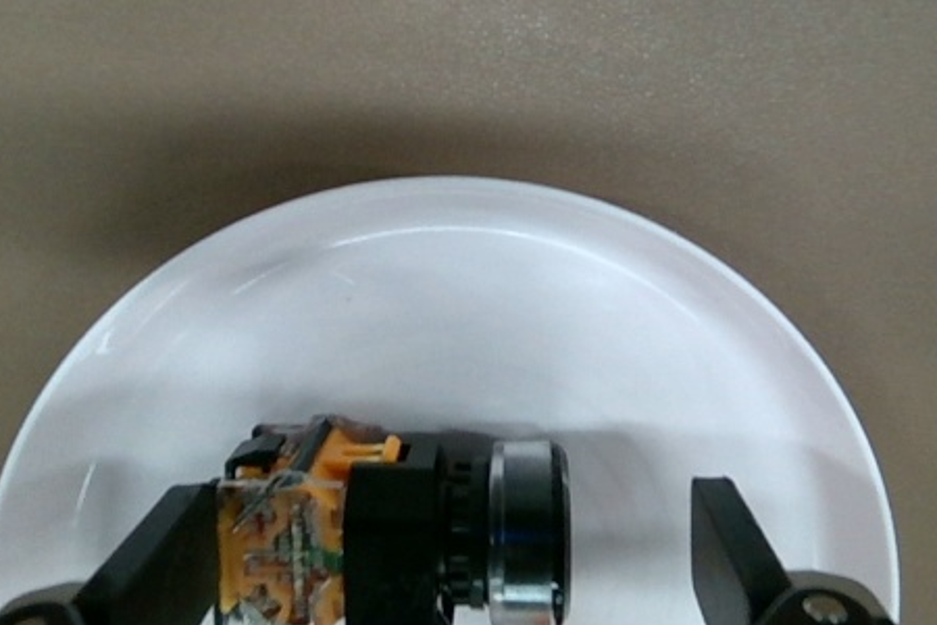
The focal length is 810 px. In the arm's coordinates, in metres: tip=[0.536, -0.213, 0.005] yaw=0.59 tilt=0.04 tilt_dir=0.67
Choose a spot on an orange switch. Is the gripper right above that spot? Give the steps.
Orange switch: pixel (388, 538)
Spot straight below the gripper: (453, 494)
Gap right in the picture: about -0.012 m
Gap up in the picture: about -0.002 m
Picture right, in the arm's axes = (cos(yaw), sin(yaw)) = (cos(0.59), sin(0.59)) = (0.831, 0.556)
Picture up, in the arm's axes = (-sin(yaw), cos(yaw)) = (-0.556, 0.831)
Move = gap right * picture right + gap up * picture up = -0.012 * (0.831, 0.556) + (-0.002) * (-0.556, 0.831) = (-0.009, -0.008) m
Goal = tip + move = (0.536, -0.213) + (-0.009, -0.008) = (0.527, -0.221) m
Length of the move = sqrt((-0.009)^2 + (-0.008)^2) = 0.012 m
Lined up (within 0.02 m)? 0.012 < 0.02, so yes
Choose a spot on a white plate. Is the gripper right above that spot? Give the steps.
White plate: pixel (440, 303)
Spot straight below the gripper: (453, 494)
Gap right in the picture: about -0.002 m
Gap up in the picture: about 0.038 m
Picture right, in the arm's axes = (cos(yaw), sin(yaw)) = (cos(0.59), sin(0.59)) = (0.831, 0.556)
Picture up, in the arm's axes = (-sin(yaw), cos(yaw)) = (-0.556, 0.831)
Move = gap right * picture right + gap up * picture up = -0.002 * (0.831, 0.556) + 0.038 * (-0.556, 0.831) = (-0.023, 0.030) m
Goal = tip + move = (0.536, -0.213) + (-0.023, 0.030) = (0.513, -0.183) m
Length of the move = sqrt((-0.023)^2 + 0.030^2) = 0.038 m
Lined up (within 0.02 m)? 0.038 >= 0.02, so no
